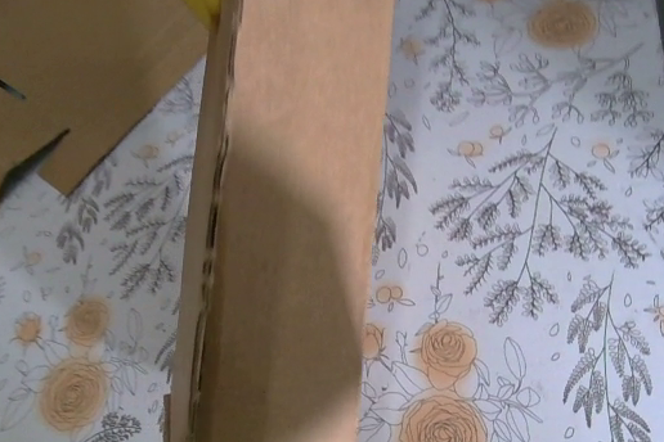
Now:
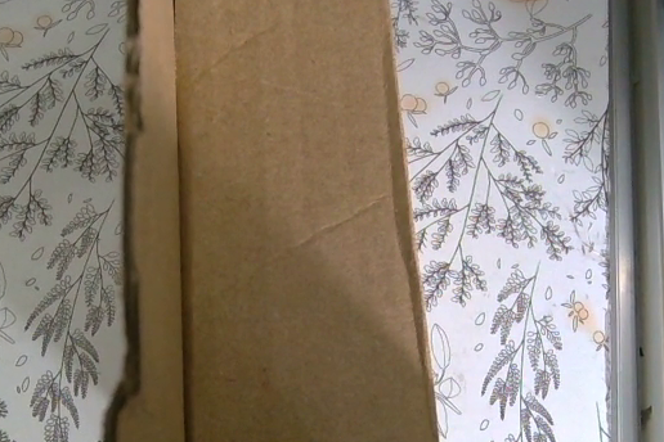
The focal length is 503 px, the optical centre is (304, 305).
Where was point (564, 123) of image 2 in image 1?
[625, 142]
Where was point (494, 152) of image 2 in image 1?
[554, 177]
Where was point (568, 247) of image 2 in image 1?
[644, 254]
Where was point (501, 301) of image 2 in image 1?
[575, 311]
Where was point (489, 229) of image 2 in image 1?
[555, 246]
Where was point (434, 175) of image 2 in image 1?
[495, 205]
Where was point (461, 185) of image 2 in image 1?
[522, 211]
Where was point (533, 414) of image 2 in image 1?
[624, 421]
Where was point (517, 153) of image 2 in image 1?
[578, 175]
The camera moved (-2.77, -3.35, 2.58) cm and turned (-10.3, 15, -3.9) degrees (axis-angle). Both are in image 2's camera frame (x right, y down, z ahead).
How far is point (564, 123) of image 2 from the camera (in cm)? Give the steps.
Match in image 1: (625, 142)
Lens distortion: small
With the camera's turn undone = (625, 142) rotated by (10.3, -15, 3.9) degrees = (490, 80)
Parallax in x = 490 - 564 = -74 px
Pixels from centre = 490 - 304 = 186 px
Depth = (focal length · move right - pixels from centre · move ahead) / parallax = (503 · (-2.77) - 186 · 2.58) / (-74) = (-1393.31 - 479.88) / (-74) = -1873.19 / (-74) = 25.3 cm
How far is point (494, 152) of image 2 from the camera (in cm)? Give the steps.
Match in image 1: (554, 177)
Lens distortion: small
With the camera's turn undone = (554, 177) rotated by (10.3, -15, 3.9) degrees = (426, 105)
Parallax in x = 426 - 494 = -68 px
Pixels from centre = 426 - 304 = 122 px
Depth = (focal length · move right - pixels from centre · move ahead) / parallax = (503 · (-2.77) - 122 · 2.58) / (-68) = (-1393.31 - 314.76) / (-68) = -1708.07 / (-68) = 25.1 cm
